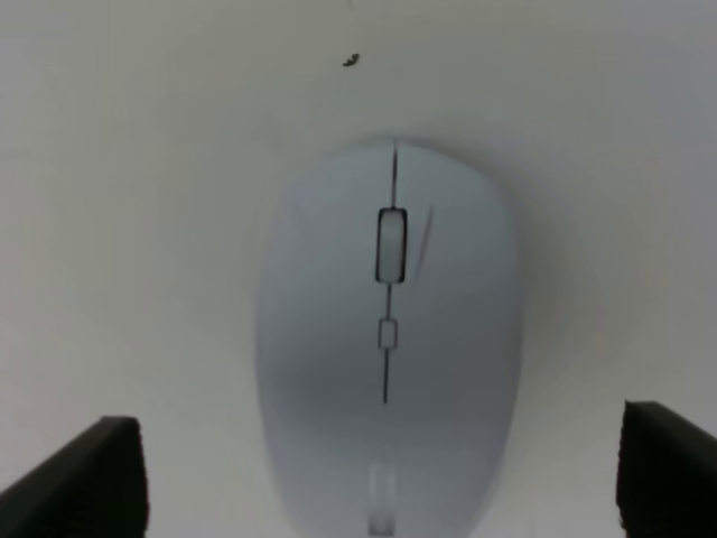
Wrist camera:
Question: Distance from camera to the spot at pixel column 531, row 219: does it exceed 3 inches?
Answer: yes

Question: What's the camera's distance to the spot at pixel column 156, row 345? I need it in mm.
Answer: around 174 millimeters

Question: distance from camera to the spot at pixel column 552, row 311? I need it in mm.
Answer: around 167 millimeters

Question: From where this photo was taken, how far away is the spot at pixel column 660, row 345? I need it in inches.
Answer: around 6.6 inches

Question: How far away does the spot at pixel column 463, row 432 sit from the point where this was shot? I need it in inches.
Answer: around 6.1 inches

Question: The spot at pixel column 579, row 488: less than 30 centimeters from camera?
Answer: yes

